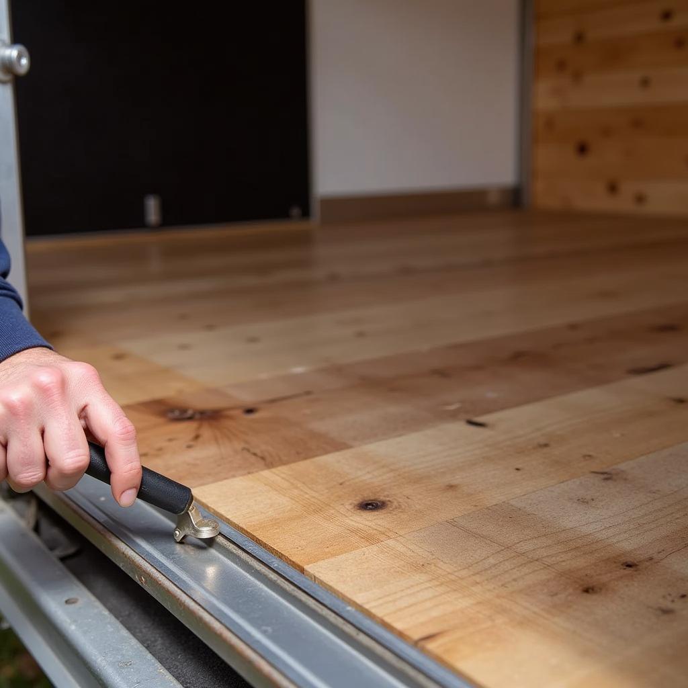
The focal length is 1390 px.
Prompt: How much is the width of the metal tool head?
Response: 3.0 centimetres

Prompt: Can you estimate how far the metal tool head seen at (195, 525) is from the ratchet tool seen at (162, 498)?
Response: 4.7 centimetres

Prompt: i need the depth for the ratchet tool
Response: 94.9 centimetres

